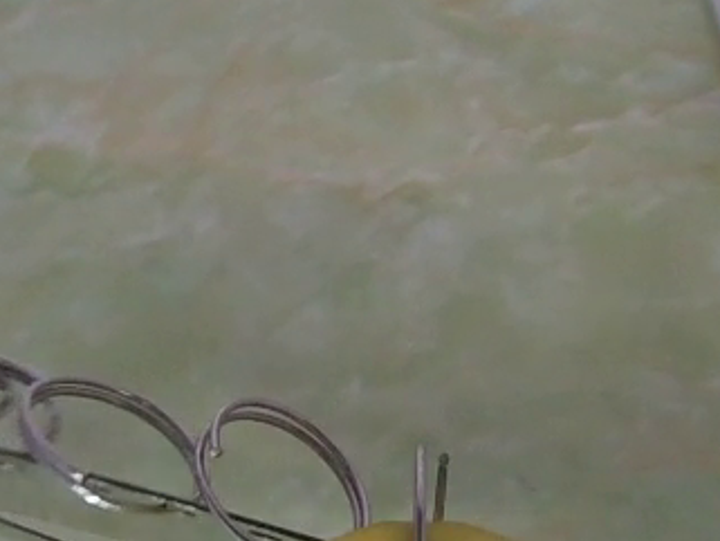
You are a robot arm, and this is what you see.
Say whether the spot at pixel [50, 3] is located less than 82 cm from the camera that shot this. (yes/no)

Yes

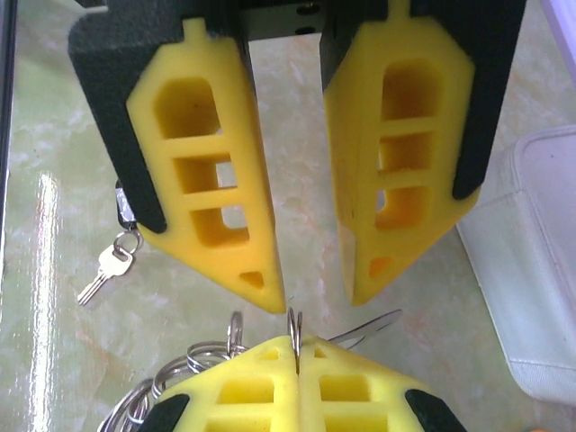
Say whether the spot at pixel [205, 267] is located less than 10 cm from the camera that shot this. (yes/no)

Yes

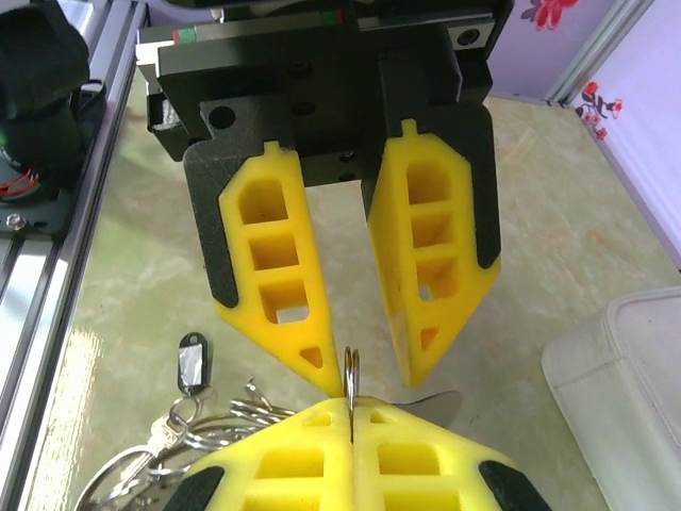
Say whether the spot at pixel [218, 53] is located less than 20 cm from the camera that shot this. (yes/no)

Yes

